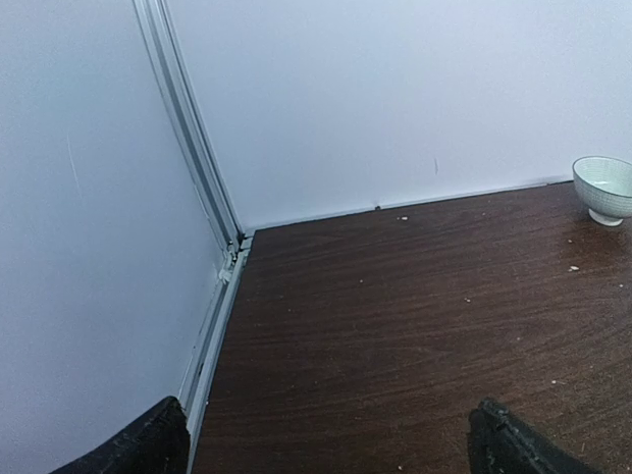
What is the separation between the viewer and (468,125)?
0.416 metres

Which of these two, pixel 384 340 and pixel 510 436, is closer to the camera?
pixel 510 436

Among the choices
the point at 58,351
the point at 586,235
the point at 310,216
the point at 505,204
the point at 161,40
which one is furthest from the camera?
the point at 310,216

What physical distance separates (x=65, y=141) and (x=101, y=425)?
0.710 feet

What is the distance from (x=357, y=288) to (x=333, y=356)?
0.083 meters

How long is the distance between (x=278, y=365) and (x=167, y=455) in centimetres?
20.5

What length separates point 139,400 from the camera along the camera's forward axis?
0.243m

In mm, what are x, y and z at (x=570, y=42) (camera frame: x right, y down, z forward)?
(347, -271, 330)

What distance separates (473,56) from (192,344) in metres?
0.479

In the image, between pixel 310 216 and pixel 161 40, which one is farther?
pixel 310 216

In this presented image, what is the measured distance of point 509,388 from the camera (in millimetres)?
207

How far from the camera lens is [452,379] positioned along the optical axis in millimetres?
228

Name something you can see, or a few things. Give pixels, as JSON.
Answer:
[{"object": "pale bowl", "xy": [608, 189]}]

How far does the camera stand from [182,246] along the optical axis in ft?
1.227

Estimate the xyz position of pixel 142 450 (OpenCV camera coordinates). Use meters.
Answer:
(-0.043, 0.052, 0.066)

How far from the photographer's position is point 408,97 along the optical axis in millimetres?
402

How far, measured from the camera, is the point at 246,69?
1.282ft

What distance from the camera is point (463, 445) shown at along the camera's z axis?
183 millimetres
